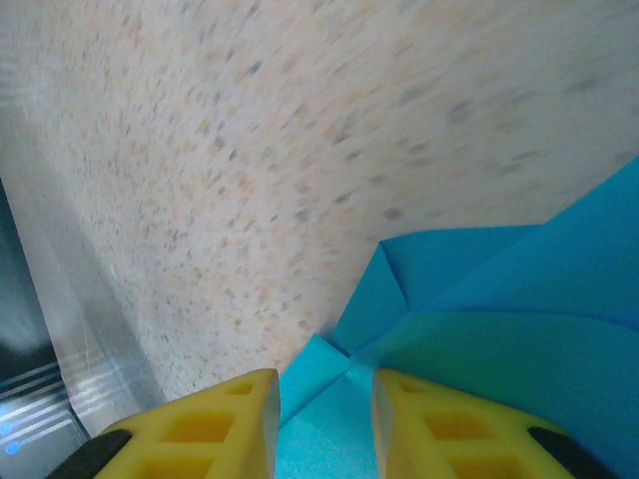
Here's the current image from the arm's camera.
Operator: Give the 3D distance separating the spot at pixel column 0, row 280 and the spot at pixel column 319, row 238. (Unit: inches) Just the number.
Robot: 28.4
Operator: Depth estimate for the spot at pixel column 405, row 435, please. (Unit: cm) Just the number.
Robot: 6.3
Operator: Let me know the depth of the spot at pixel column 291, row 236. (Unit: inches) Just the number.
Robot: 4.1
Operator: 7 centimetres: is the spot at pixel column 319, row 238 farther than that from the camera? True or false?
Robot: true
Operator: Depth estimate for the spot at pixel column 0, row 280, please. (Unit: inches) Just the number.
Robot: 23.9
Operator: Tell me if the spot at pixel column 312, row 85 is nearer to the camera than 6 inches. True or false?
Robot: true
